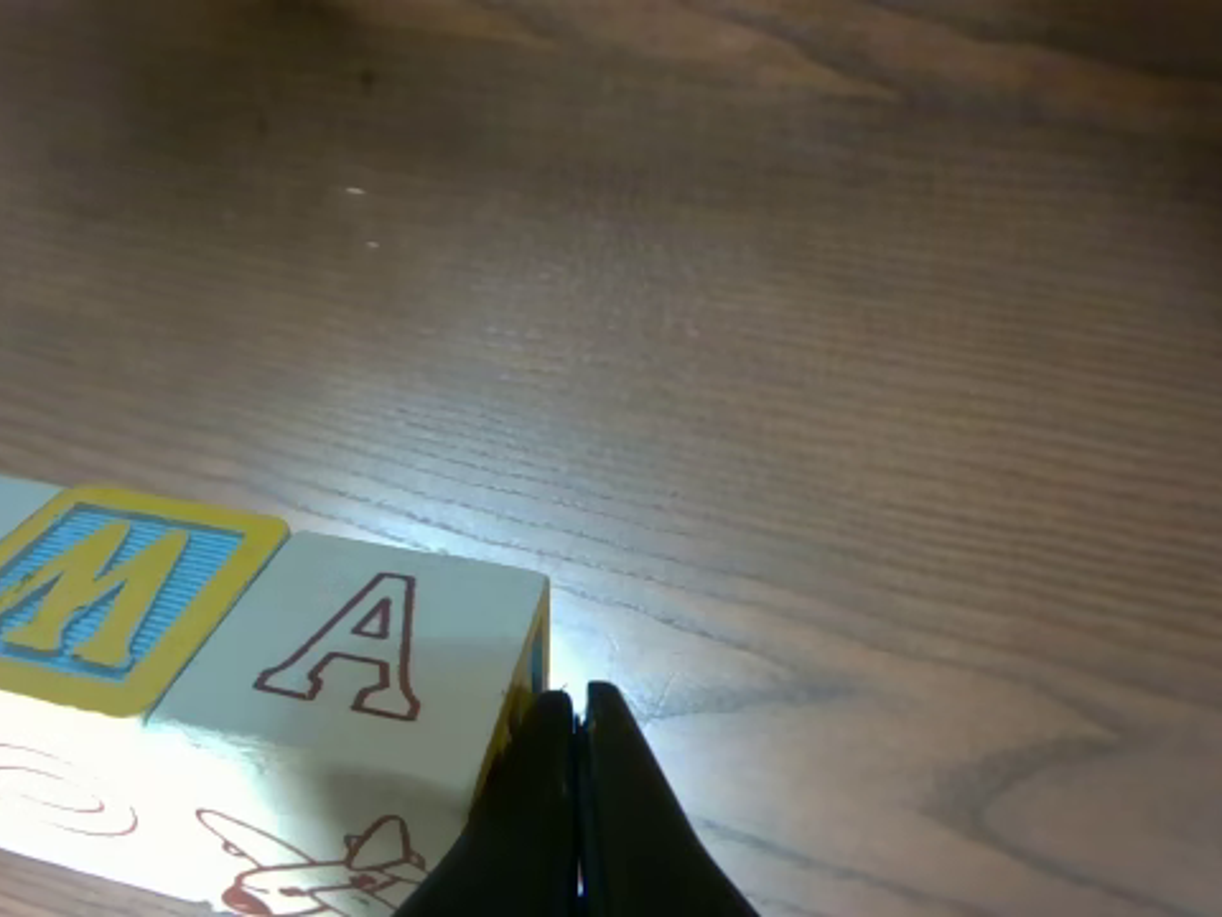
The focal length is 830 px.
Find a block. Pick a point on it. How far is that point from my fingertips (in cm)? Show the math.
Where the fingertips would meet: pixel (553, 758), depth ~ 9.5 cm
Block: pixel (29, 671), depth ~ 8.5 cm
Forward = object depth - fingertip depth = 8.5 - 9.5 = -1.0 cm
Right of the fingertips ~ -5.5 cm
Down from the fingertips ~ -1.2 cm
Total distance = sqrt(forward**2 + right**2 + down**2) = sqrt((-1.0)**2 + (-5.5)**2 + (-1.2)**2) = 5.7 cm
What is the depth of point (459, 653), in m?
0.09
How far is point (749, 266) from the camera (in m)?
0.25
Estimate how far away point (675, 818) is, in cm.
6.6
